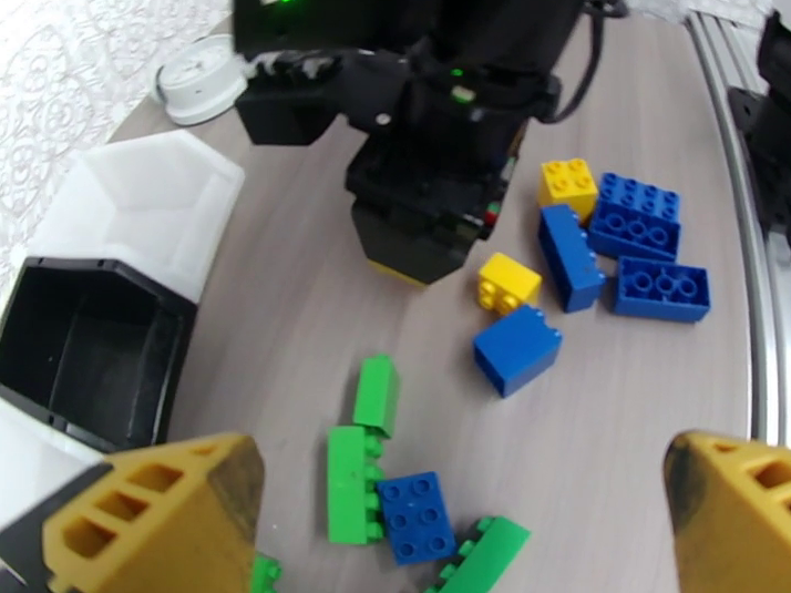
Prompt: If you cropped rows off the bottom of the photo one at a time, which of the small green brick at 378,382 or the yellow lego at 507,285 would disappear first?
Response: The small green brick

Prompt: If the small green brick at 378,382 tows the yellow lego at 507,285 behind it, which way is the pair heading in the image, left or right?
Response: Left

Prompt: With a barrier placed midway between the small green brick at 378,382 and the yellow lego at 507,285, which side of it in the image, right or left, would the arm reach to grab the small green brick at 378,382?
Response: Left

